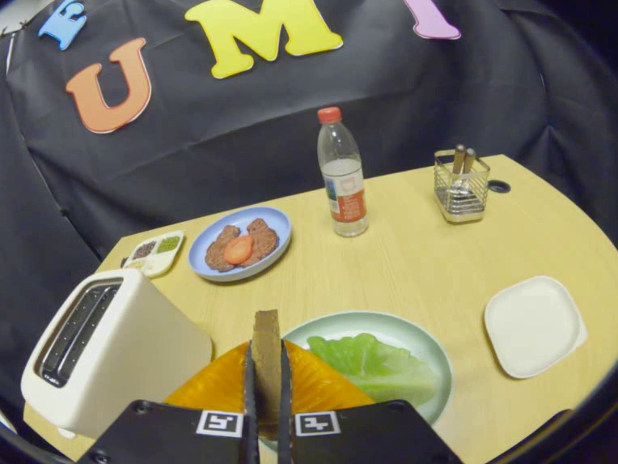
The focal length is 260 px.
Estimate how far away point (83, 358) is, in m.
0.13
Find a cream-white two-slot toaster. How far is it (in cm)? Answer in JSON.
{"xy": [120, 351], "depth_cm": 15.9}
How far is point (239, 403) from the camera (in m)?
0.08
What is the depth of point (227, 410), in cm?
7.0
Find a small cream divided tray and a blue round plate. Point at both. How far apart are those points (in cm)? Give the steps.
Small cream divided tray: at (152, 257), depth ≈ 54.9 cm
Blue round plate: at (270, 214), depth ≈ 54.3 cm
Gap across the image ≈ 29.2 cm
Depth gap = 54.9 − 54.3 = 0.6 cm
Total distance = √(gap across the image² + depth gap²) = √(29.2² + 0.6²) = 29.2 cm
